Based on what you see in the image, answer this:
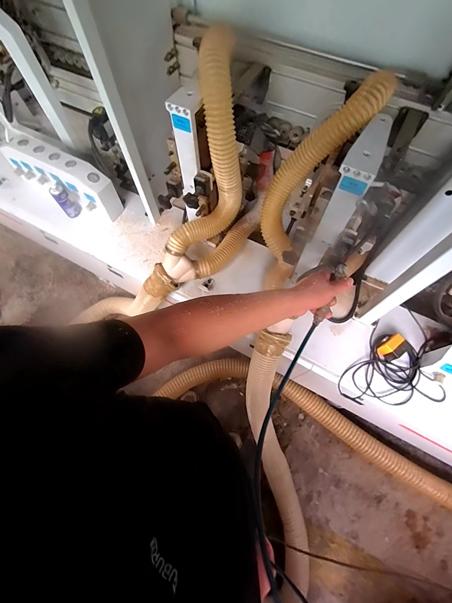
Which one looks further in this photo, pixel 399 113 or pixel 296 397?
pixel 296 397

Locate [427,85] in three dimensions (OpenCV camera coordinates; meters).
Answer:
(0.566, -0.609, 0.747)

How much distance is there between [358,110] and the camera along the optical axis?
69.6 centimetres

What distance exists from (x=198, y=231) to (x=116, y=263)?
514 mm

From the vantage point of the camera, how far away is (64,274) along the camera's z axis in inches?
81.08

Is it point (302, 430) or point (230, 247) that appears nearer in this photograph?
point (230, 247)

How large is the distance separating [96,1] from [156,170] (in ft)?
1.854

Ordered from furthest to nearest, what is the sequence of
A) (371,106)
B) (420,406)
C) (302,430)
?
(302,430) > (420,406) > (371,106)

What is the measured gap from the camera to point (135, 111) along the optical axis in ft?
3.263

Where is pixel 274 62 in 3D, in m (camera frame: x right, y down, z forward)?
(0.158, -0.773, 0.857)

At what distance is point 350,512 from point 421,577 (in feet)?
1.240

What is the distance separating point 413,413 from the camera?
1.224 metres

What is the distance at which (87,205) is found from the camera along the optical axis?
4.092ft

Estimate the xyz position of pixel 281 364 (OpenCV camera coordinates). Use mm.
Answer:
(247, 279, 1186)

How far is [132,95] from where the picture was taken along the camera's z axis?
94.4cm

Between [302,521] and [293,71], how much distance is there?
177.6 centimetres

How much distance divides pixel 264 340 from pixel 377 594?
1246 mm

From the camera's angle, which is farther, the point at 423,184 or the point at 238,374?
the point at 238,374

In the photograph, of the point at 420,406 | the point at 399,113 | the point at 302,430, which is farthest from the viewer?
the point at 302,430

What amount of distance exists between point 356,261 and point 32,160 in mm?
1562

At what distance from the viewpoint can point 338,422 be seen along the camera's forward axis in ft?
4.700

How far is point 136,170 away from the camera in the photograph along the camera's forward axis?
111.4 cm

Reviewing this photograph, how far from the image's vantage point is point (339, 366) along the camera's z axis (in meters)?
1.048
